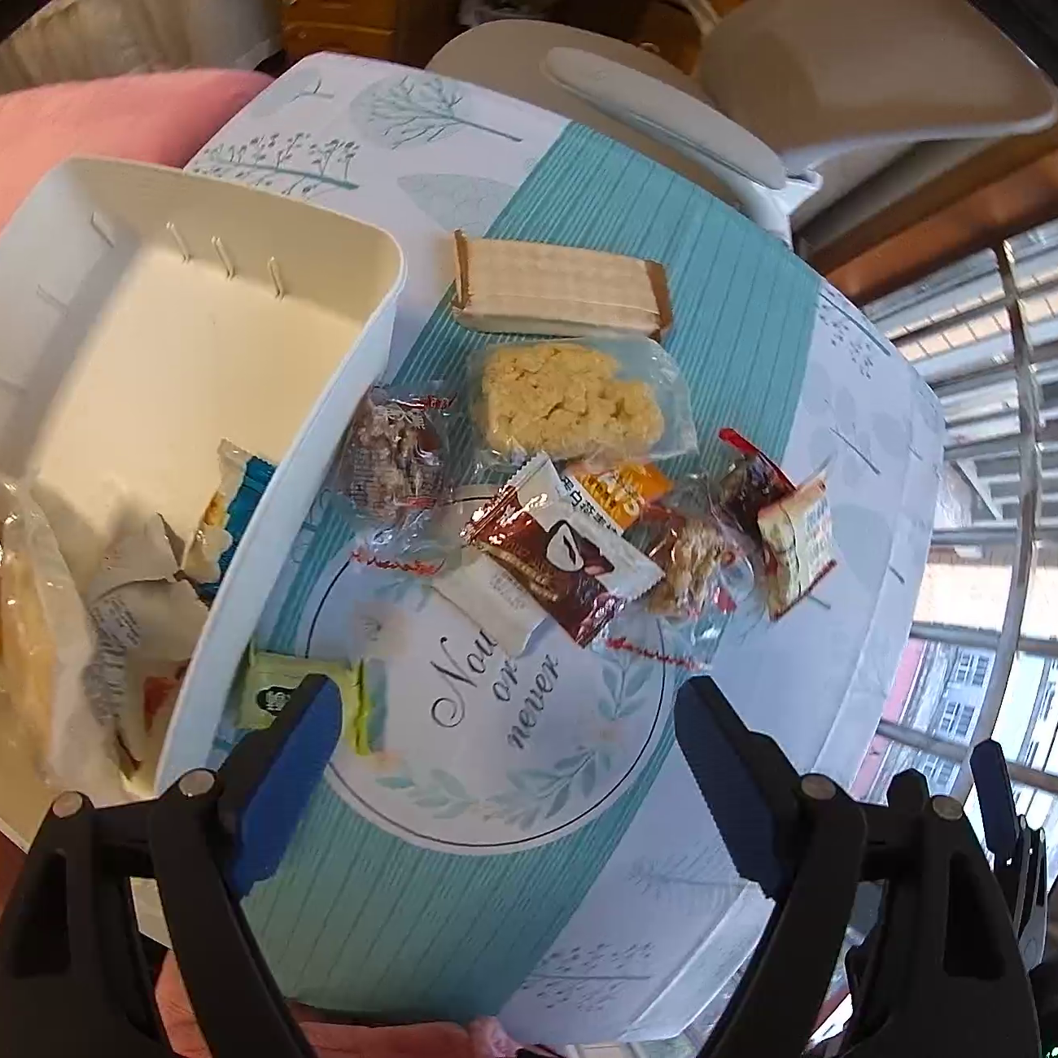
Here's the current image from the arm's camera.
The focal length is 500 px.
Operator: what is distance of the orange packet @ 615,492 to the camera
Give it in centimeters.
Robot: 24.5 centimeters
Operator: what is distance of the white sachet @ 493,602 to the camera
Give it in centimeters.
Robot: 23.4 centimeters
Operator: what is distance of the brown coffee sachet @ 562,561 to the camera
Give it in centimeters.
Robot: 22.2 centimeters
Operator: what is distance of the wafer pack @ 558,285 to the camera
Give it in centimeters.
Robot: 24.6 centimeters
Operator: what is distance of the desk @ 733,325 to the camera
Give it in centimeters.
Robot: 28.3 centimeters
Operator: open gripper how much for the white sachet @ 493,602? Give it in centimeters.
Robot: 2.8 centimeters
